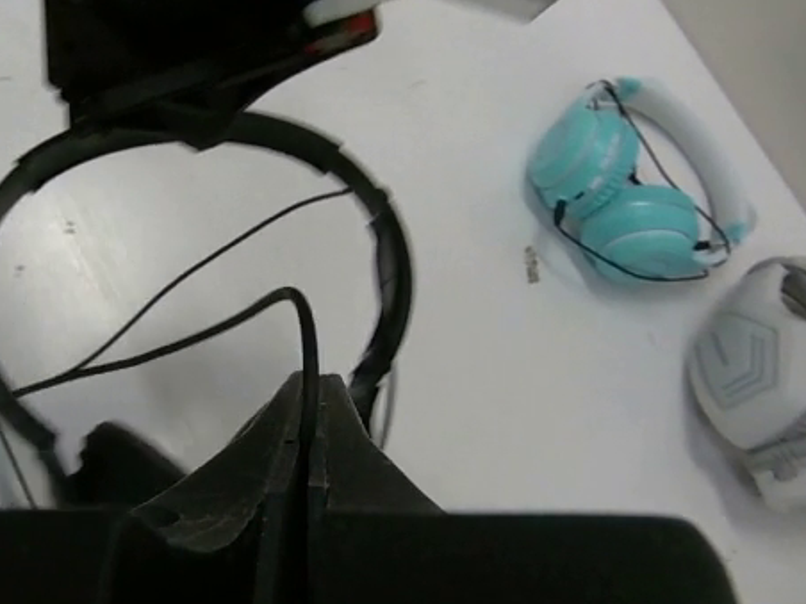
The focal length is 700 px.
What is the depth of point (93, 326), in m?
0.434
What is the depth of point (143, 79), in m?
0.201
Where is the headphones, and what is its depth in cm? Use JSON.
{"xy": [637, 230], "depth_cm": 50.2}
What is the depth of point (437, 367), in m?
0.492
